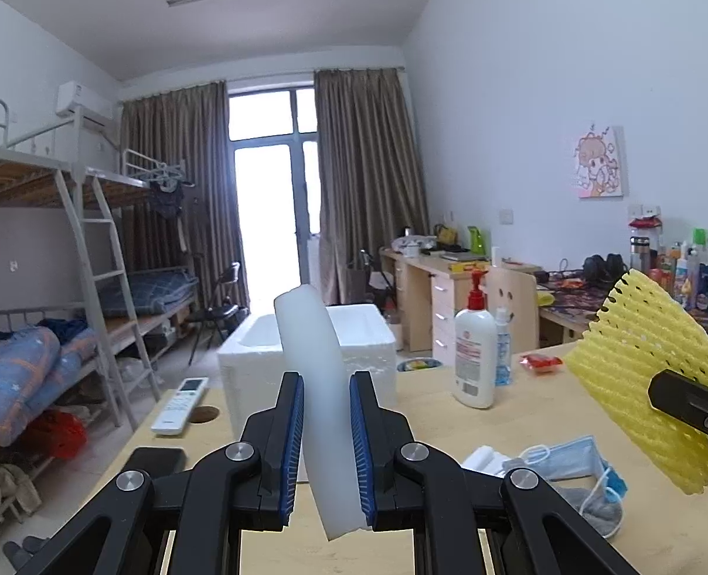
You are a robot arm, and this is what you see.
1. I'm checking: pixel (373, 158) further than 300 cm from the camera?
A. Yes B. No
A
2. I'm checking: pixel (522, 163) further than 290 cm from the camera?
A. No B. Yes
A
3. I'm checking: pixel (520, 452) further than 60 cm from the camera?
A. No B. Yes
A
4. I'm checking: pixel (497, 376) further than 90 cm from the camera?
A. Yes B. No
B
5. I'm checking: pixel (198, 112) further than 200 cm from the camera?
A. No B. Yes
B
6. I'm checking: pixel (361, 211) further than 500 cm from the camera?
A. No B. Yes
A
